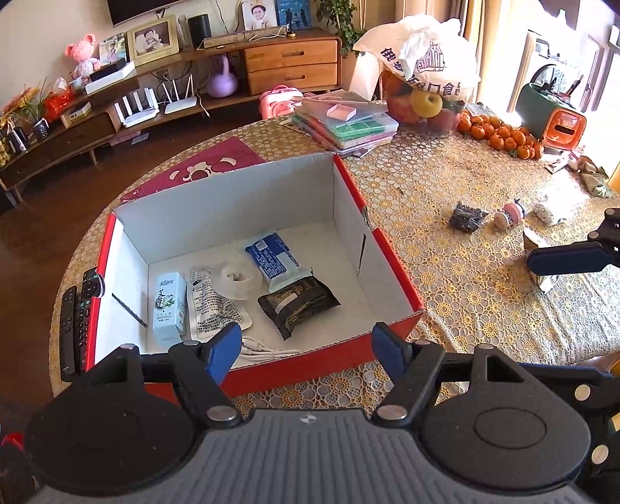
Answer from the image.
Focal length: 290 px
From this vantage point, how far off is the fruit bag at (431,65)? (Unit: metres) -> It's 0.40 metres away.
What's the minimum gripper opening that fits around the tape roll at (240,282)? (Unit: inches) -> I'd estimate 2 inches.
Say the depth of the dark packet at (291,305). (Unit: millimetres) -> It's roughly 295 millimetres from the lens.
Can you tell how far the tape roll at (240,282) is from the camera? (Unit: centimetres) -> I'd estimate 31 centimetres.
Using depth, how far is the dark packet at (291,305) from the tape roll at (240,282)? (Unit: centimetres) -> 7 centimetres
